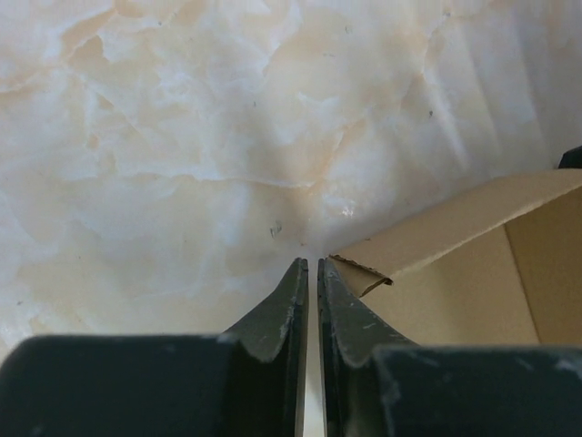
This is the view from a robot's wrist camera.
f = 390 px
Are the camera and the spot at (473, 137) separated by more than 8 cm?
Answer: Yes.
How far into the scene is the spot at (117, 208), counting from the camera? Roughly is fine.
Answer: 15 cm.
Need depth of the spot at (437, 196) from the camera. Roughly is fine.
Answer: 18 cm.
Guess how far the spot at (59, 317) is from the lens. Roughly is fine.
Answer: 14 cm.
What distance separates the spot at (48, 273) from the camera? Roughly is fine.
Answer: 14 cm.
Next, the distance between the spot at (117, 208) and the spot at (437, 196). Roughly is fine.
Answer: 13 cm.
